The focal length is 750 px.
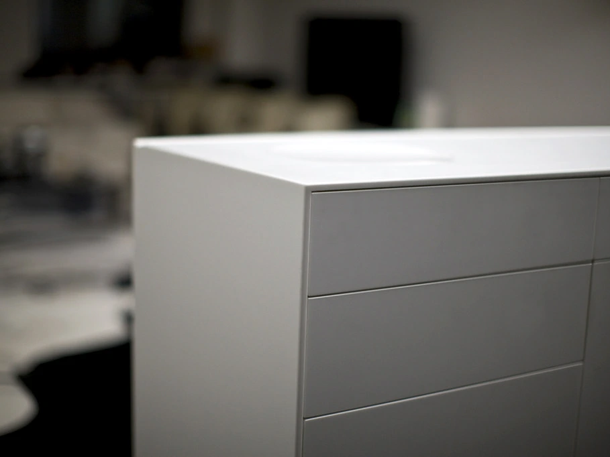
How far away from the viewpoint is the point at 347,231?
1.37 metres

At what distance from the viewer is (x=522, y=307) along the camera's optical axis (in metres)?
1.64

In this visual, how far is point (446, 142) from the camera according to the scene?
2.22 meters

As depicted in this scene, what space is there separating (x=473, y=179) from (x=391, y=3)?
503 cm

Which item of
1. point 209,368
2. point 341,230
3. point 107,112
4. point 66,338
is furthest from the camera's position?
point 107,112

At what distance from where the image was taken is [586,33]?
15.0 feet

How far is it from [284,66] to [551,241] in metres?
6.54

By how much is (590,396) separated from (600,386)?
4 cm

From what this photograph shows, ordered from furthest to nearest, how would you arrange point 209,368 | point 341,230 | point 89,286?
1. point 89,286
2. point 209,368
3. point 341,230

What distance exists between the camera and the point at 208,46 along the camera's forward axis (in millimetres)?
8353

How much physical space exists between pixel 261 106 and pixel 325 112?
109 centimetres

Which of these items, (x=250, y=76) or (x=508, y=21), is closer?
(x=508, y=21)

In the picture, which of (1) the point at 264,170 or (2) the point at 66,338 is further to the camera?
(2) the point at 66,338

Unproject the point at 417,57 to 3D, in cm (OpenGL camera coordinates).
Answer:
(90, 137, -595)

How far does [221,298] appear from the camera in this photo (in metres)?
1.60

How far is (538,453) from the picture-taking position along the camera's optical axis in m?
1.76

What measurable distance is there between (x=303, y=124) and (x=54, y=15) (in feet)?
12.7

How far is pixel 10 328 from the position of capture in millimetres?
3622

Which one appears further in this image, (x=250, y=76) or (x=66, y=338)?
(x=250, y=76)

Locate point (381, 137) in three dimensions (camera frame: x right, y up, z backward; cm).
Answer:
(23, 28, -228)

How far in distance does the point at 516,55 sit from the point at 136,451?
13.2 ft

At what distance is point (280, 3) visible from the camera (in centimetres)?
791

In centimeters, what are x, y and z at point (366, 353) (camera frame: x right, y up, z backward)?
(12, -24, -144)
